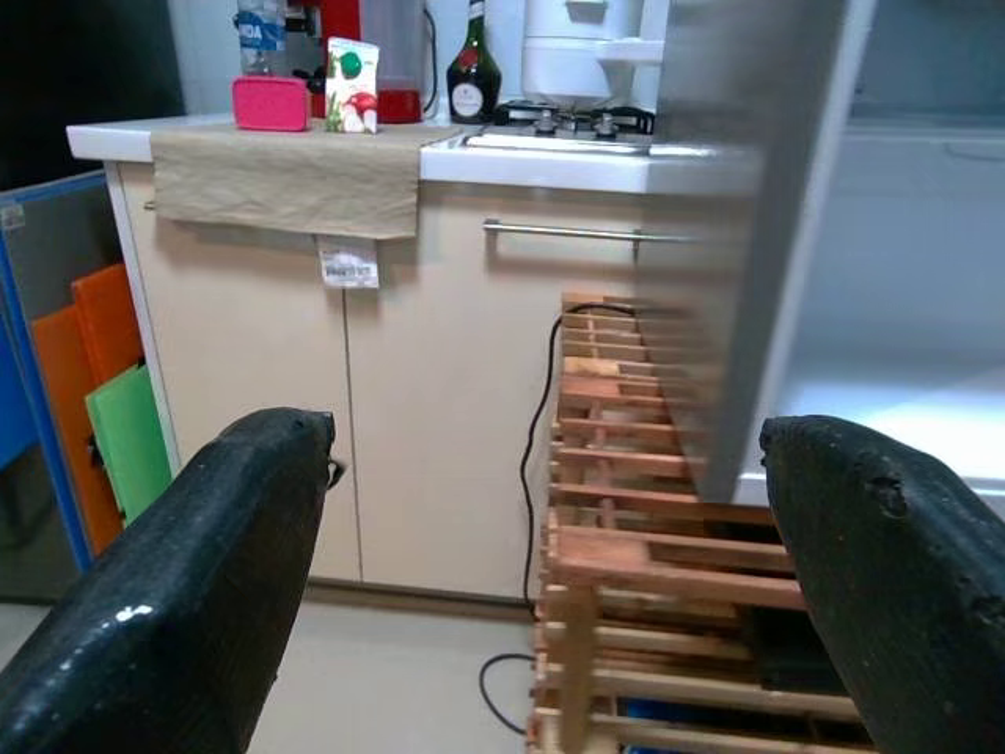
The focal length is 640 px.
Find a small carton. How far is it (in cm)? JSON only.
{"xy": [350, 87], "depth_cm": 84.6}
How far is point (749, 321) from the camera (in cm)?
34.6
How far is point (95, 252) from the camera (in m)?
0.88
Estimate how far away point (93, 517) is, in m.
0.94
